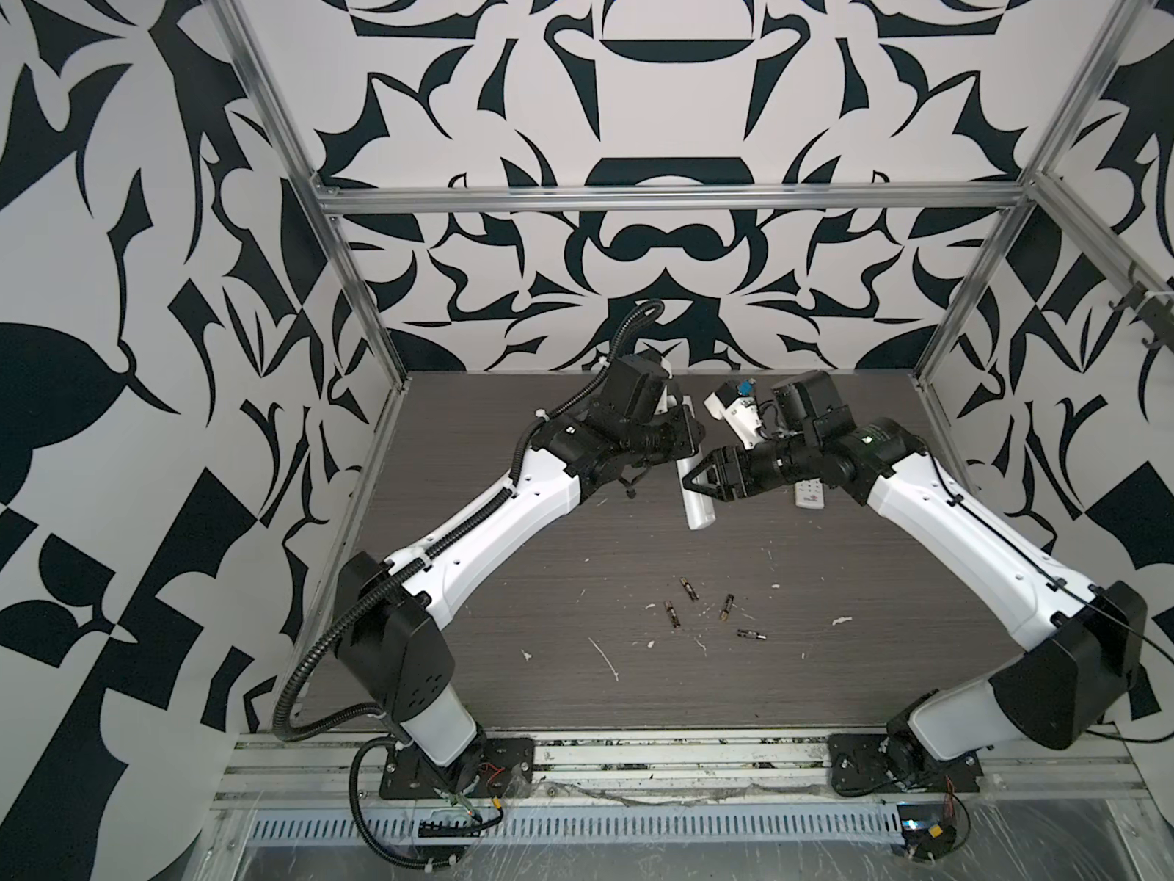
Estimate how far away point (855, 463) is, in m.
0.55
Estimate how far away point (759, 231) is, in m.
1.03
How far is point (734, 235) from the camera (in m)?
1.03
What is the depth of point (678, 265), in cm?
107.8
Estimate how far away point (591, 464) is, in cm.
54.5
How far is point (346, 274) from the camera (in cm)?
104.5
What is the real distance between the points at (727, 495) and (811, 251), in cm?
61.2
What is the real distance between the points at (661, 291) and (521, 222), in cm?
29.8
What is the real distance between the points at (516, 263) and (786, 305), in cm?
55.6
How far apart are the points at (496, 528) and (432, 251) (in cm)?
74.7
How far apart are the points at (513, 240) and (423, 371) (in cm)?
41.9
